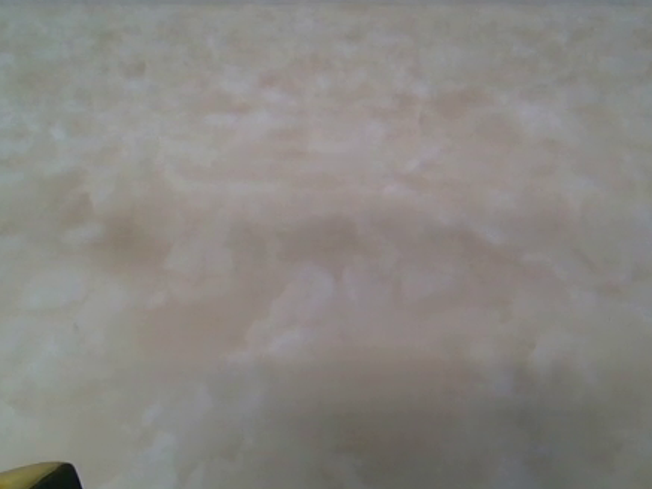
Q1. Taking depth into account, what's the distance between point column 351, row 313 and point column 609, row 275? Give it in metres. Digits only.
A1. 0.107

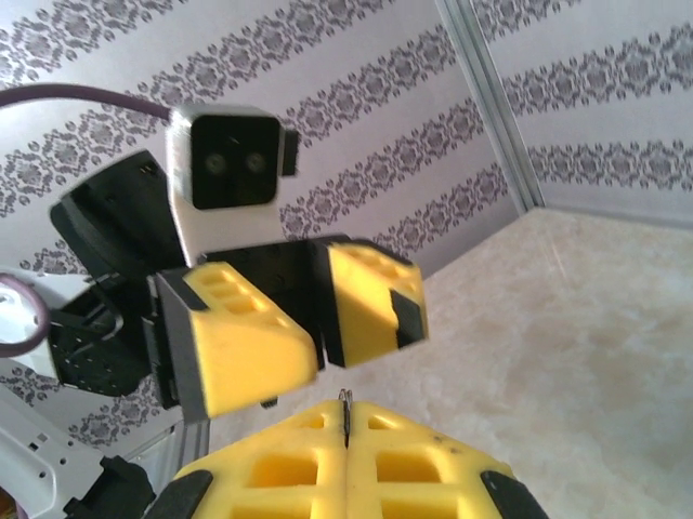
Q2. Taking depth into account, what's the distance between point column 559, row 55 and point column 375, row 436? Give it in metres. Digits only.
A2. 0.700

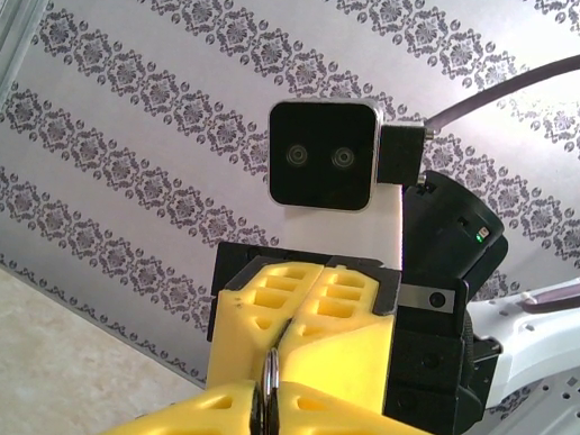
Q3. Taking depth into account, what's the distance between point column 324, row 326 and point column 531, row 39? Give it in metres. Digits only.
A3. 0.695

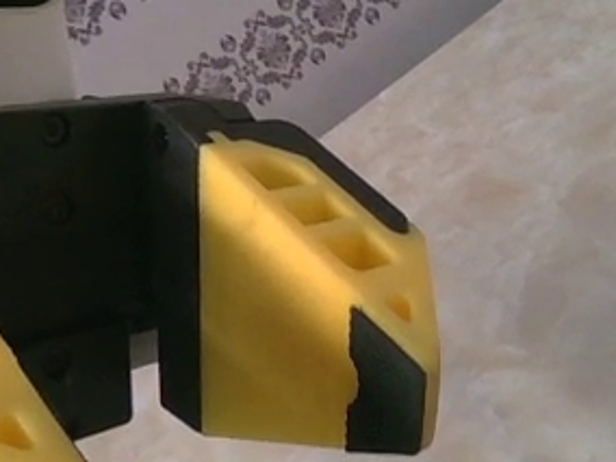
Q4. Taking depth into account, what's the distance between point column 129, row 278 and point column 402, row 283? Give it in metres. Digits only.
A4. 0.064

